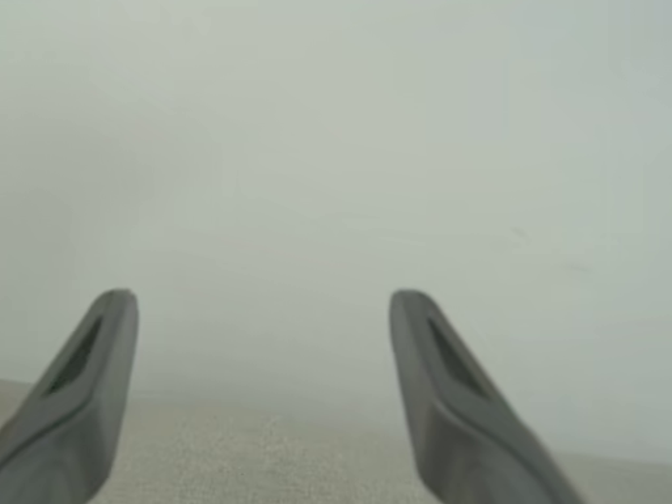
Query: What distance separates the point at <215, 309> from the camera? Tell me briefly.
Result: The point at <215, 309> sits 588 millimeters from the camera.
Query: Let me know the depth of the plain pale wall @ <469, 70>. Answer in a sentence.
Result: By my estimate, the plain pale wall @ <469, 70> is 520 millimeters from the camera.
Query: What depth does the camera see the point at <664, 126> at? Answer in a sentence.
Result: The distance from the camera to the point at <664, 126> is 523 millimeters.
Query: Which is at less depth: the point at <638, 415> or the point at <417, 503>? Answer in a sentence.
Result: Between the point at <417, 503> and the point at <638, 415>, the nearer to the camera turns out to be the point at <417, 503>.
